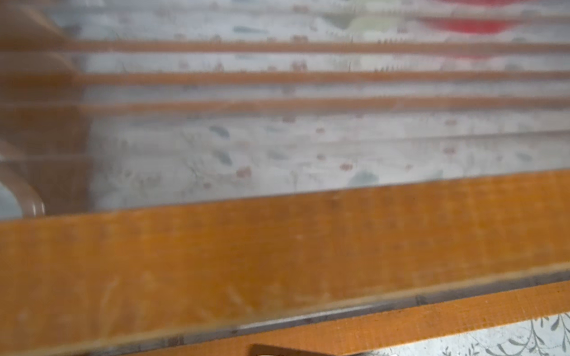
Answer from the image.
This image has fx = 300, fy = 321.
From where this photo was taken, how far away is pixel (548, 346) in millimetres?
218 mm
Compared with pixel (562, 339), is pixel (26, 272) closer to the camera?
Yes
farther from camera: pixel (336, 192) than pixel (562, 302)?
No
